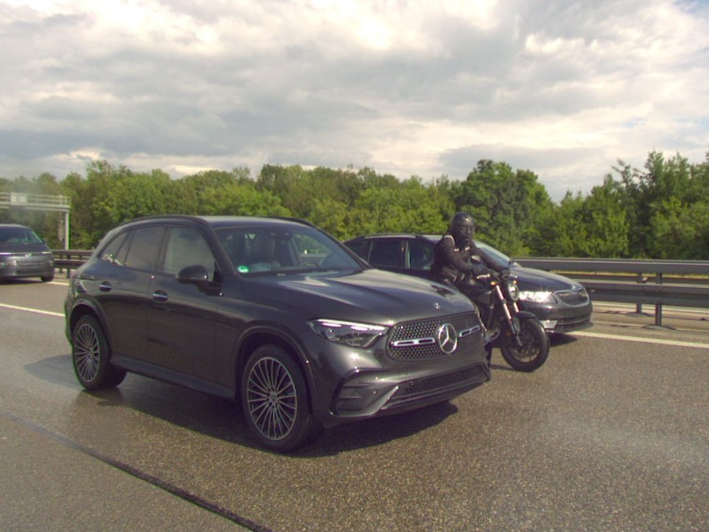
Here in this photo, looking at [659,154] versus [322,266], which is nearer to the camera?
[322,266]

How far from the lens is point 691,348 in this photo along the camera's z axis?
27.3ft

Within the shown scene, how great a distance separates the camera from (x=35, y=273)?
2291cm

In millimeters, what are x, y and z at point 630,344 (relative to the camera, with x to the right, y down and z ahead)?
(3650, 997, 8675)

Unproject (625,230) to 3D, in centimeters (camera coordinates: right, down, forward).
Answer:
(2157, -274, 5165)

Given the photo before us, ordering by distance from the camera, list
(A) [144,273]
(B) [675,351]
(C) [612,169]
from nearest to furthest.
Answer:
(A) [144,273] → (B) [675,351] → (C) [612,169]

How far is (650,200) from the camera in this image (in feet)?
184

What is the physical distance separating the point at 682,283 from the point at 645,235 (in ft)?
146

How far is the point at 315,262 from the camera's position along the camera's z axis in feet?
21.8

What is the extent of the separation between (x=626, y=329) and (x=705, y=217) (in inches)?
1192

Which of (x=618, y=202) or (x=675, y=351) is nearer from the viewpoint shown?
(x=675, y=351)

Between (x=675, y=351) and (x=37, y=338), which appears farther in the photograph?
(x=37, y=338)

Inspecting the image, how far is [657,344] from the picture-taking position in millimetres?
8536

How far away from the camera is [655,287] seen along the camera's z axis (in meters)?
9.97

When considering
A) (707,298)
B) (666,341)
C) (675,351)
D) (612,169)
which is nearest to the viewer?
(675,351)

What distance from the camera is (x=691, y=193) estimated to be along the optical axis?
50849mm

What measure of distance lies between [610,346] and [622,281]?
4634 millimetres

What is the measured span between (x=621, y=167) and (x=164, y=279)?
57.6 meters

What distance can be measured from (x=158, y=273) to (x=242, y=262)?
902 mm

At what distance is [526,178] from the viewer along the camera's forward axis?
230ft

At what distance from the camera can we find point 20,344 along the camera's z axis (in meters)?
9.73

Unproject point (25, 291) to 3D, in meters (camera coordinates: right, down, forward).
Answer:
(-9.67, 0.68, 20.41)

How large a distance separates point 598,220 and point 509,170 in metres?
19.6
